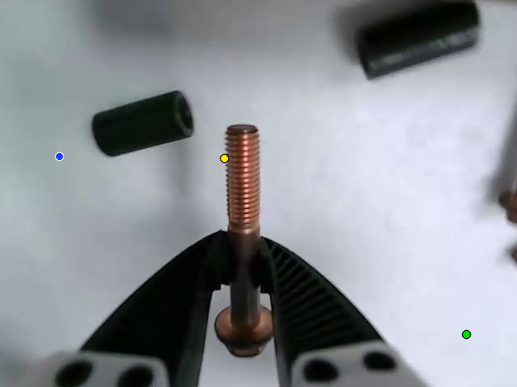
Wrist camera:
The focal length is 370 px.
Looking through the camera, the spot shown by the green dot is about 7.9in away.
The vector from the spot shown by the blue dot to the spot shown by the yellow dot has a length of 2.9in.
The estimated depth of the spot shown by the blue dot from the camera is 6.3in.
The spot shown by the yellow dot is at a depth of 6.2in.
